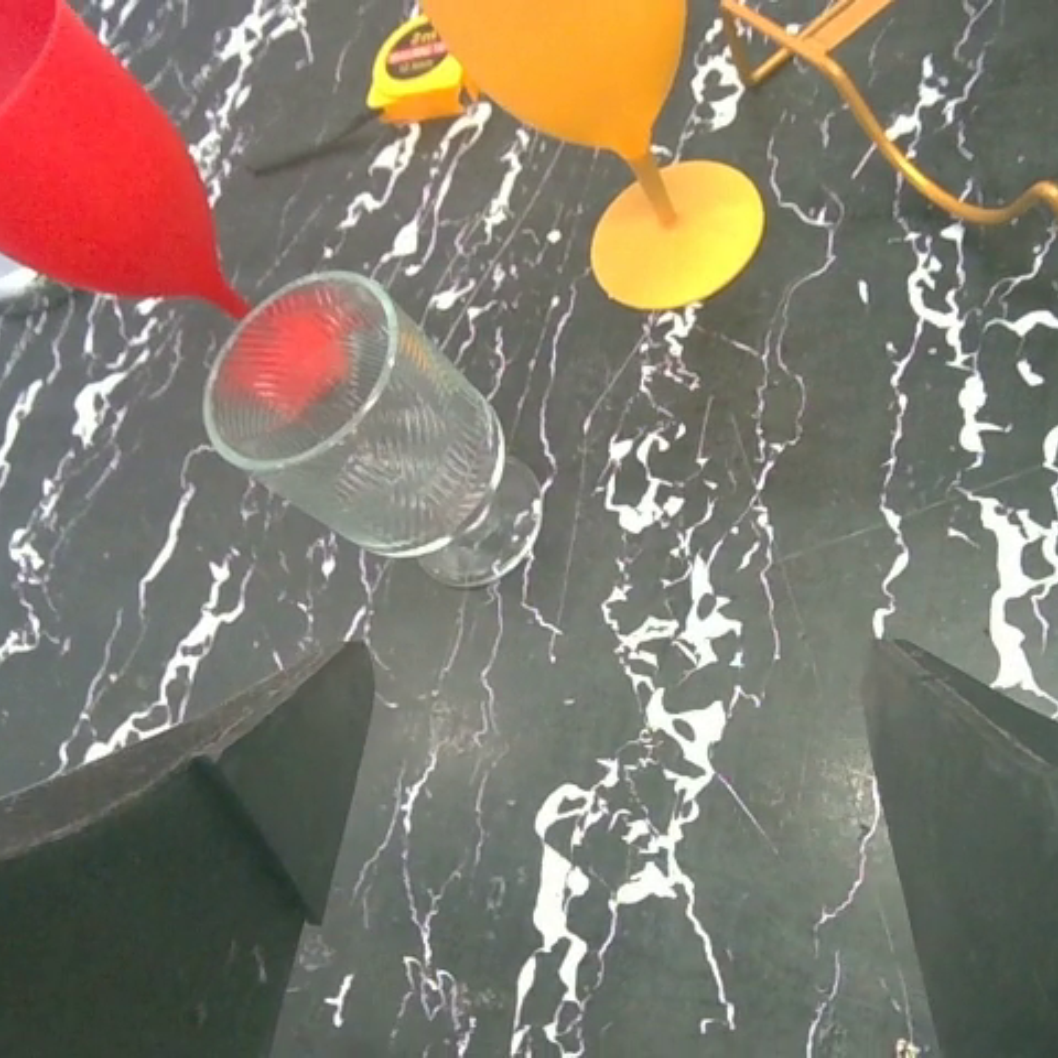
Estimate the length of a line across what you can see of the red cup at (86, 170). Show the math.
Physical size ≈ 7.5 cm
Edges: (27, 266), (140, 84)
Size in pixels = √((140 - 27)² + (266 - 84)²) = 214 px
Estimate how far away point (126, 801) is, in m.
0.085
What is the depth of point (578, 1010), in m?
0.292
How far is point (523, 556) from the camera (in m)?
0.363
